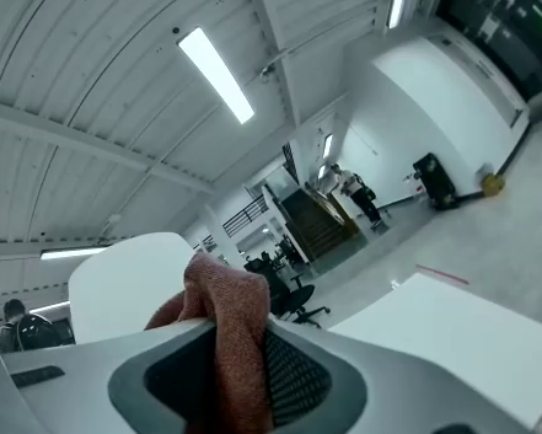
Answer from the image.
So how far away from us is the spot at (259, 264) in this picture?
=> Roughly 2.60 m.
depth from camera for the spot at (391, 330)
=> It's 0.35 m away.
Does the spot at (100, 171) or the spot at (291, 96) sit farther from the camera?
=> I'd go with the spot at (291, 96).
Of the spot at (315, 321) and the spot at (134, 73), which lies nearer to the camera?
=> It looks like the spot at (134, 73) is nearer.
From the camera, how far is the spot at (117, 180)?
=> Approximately 1.92 m.
